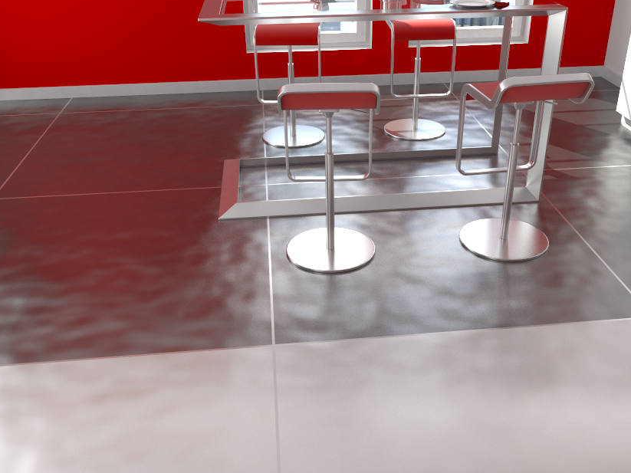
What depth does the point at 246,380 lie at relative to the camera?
239 centimetres

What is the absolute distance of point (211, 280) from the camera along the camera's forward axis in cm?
299

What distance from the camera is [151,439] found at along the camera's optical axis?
2.16 metres

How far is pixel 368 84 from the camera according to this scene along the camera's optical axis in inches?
102

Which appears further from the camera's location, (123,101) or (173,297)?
(123,101)

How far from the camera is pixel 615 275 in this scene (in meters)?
2.93

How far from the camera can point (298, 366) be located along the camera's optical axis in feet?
8.04

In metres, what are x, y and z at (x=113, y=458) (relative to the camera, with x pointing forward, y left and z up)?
(2.10, 0.62, -0.68)

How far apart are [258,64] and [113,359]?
346cm

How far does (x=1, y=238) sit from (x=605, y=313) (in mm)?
2797

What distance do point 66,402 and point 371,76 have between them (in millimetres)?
3942

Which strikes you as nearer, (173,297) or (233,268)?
(173,297)

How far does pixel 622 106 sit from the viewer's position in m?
4.51

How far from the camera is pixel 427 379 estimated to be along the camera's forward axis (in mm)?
2371

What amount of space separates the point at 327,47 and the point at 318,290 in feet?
10.4

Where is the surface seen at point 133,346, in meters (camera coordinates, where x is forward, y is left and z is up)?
(2.59, 0.68, -0.41)

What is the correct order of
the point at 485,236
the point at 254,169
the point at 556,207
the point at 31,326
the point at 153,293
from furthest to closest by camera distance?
1. the point at 254,169
2. the point at 556,207
3. the point at 485,236
4. the point at 153,293
5. the point at 31,326

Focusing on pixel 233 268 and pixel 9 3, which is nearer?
pixel 233 268

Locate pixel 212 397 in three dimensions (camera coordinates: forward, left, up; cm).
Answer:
(232, 35, -55)

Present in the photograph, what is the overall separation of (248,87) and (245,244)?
101 inches

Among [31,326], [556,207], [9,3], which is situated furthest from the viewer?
[9,3]

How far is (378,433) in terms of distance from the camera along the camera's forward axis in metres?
2.15

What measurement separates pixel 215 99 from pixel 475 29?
7.23 feet
